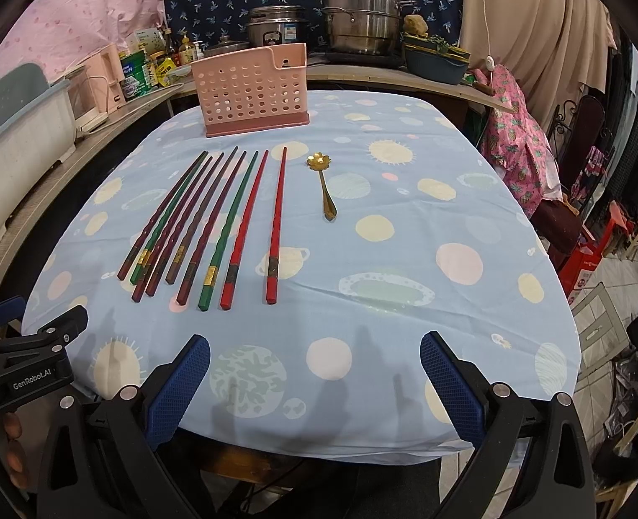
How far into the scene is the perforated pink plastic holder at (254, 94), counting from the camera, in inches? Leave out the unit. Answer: 14
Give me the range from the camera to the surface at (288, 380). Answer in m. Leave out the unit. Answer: 0.15
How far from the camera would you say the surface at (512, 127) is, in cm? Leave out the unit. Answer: 65
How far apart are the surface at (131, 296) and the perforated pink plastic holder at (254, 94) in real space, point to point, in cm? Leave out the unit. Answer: 34
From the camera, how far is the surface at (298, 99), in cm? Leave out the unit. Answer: 37
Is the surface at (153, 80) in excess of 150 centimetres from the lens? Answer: No
